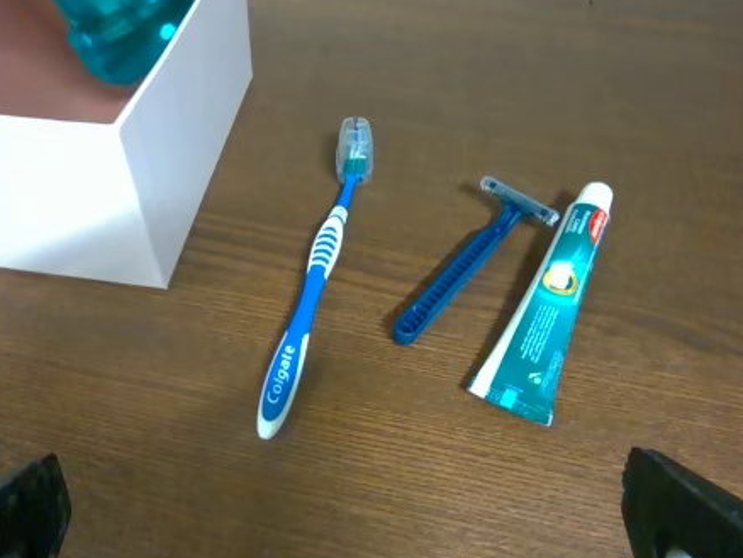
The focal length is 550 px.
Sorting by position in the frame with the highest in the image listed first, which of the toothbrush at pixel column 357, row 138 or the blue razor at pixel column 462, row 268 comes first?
The toothbrush.

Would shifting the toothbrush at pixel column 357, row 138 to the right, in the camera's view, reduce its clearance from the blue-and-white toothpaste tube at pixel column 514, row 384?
Yes.

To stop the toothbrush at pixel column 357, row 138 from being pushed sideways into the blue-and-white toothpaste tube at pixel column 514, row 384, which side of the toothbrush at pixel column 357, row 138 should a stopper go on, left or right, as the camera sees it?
Right.

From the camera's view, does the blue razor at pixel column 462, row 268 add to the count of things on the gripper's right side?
Yes.

